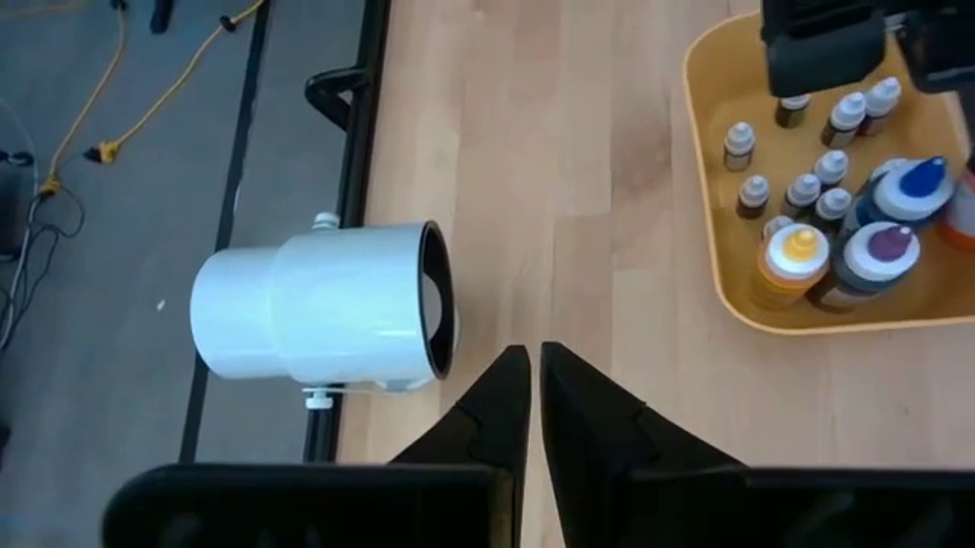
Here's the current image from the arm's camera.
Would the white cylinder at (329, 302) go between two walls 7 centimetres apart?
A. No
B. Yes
A. No

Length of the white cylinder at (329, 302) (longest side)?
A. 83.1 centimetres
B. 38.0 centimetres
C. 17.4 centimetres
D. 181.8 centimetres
C. 17.4 centimetres

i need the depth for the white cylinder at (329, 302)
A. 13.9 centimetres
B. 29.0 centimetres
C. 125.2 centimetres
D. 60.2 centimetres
B. 29.0 centimetres

